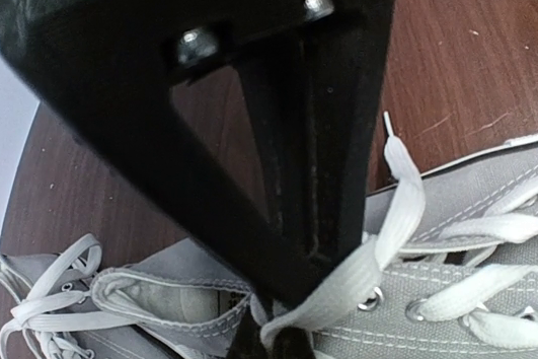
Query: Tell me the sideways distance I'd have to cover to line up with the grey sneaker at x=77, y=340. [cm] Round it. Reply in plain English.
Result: 11 centimetres to the left to line up with the grey sneaker at x=77, y=340.
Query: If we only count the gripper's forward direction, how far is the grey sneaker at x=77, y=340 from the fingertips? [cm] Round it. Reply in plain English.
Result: 3 centimetres or so.
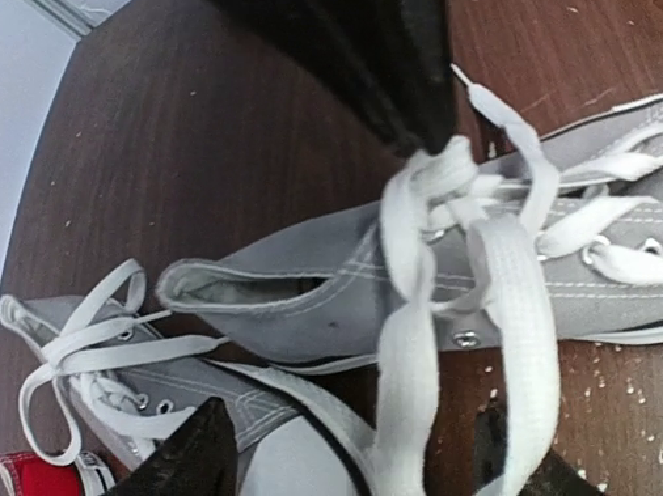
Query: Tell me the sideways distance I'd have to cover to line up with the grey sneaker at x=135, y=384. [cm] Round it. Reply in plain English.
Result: 10 centimetres to the left to line up with the grey sneaker at x=135, y=384.
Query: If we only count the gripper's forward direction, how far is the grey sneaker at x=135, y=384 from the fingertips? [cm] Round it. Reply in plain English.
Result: 6 centimetres or so.
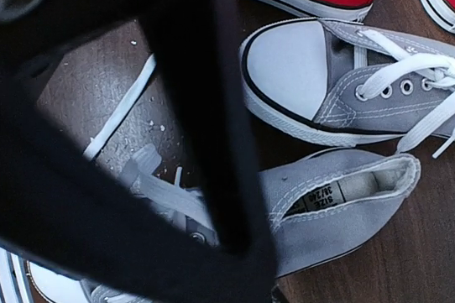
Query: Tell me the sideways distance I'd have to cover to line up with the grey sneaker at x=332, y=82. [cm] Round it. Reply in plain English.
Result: 6 centimetres to the right to line up with the grey sneaker at x=332, y=82.
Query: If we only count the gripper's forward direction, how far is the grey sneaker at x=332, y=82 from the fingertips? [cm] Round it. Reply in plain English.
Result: 9 centimetres or so.
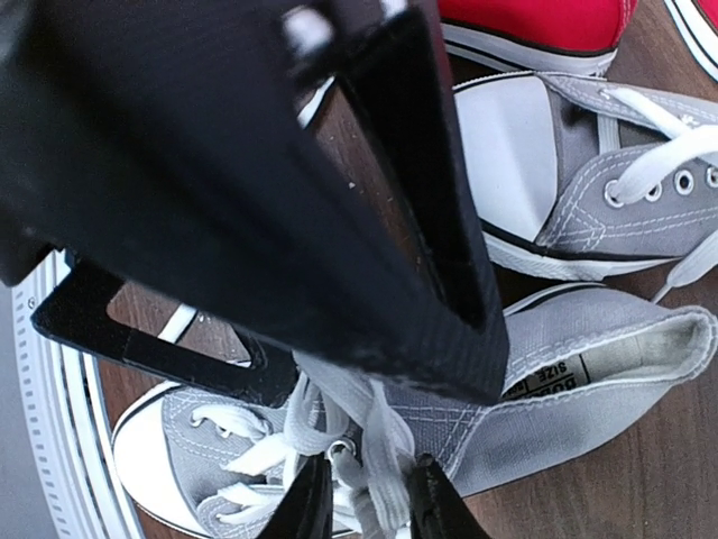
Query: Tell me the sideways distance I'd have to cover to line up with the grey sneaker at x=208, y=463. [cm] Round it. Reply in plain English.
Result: 6 centimetres to the left to line up with the grey sneaker at x=208, y=463.
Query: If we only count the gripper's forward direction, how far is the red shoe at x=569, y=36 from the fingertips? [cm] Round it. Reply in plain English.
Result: 10 centimetres or so.
